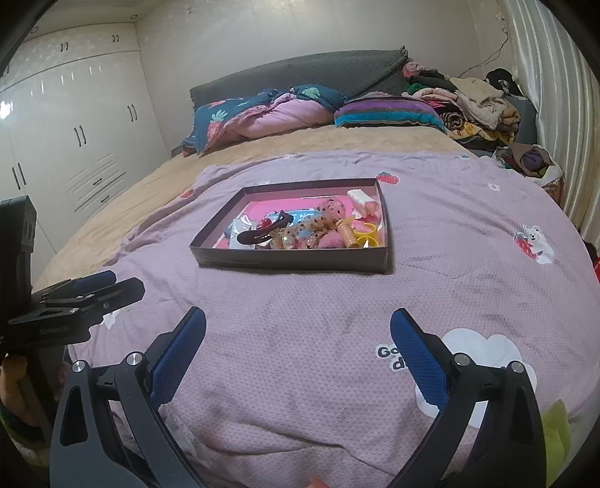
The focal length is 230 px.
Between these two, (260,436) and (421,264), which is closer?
(260,436)

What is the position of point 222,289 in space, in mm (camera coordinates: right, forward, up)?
(-108, 312, -60)

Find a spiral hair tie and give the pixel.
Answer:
(347, 235)

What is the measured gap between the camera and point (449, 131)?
1.18 meters

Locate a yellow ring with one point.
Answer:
(370, 234)

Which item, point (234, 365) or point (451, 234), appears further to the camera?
point (451, 234)

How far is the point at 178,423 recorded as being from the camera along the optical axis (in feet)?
0.59

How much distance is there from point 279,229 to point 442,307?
0.844ft

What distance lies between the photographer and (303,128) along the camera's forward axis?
1.31 meters

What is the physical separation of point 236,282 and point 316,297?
0.396 ft

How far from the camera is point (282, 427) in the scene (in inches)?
6.23

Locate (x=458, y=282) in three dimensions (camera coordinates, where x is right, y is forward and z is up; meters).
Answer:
(0.199, 0.234, -0.045)

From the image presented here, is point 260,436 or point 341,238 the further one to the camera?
point 341,238

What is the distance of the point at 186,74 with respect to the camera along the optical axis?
1.85 meters

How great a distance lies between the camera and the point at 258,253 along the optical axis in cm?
31.4

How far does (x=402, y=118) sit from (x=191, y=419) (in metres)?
1.38

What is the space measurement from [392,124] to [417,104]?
0.21 metres

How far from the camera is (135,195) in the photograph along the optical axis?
1008 mm

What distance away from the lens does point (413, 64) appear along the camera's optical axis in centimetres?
132.0
